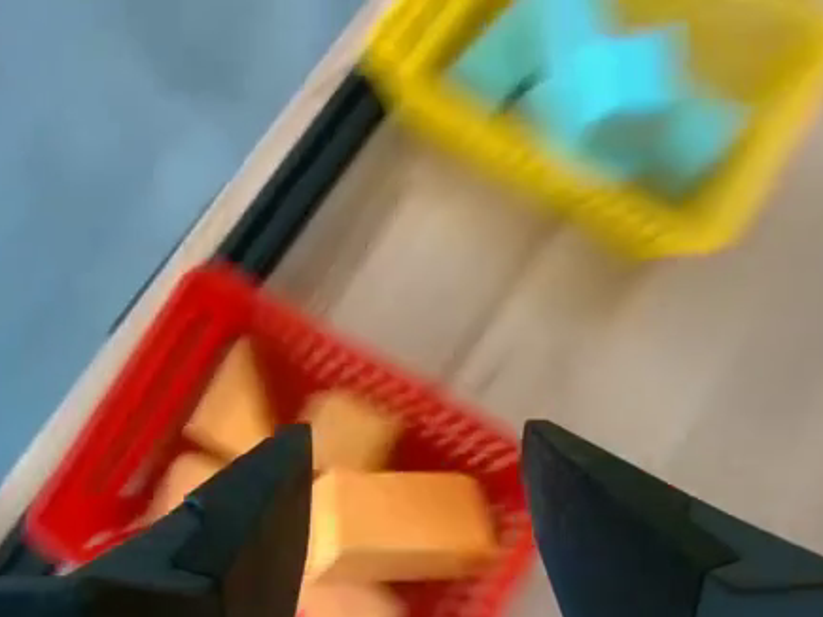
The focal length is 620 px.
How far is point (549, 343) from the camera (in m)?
0.26
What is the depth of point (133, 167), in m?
1.18
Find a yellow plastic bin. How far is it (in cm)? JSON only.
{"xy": [774, 48], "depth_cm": 24.6}
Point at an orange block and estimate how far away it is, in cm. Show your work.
Position in the image: (400, 523)
Endpoints: (402, 472), (402, 580)
Apparent size = 580 - 472 = 108 px
Actual size ≈ 3.8 cm
Distance from the camera = focal length * actual size / apparent size = 620 * 3.8 / 108 = 21.8 cm
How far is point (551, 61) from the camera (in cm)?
25.2
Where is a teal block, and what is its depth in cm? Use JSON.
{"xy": [498, 65], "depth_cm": 27.3}
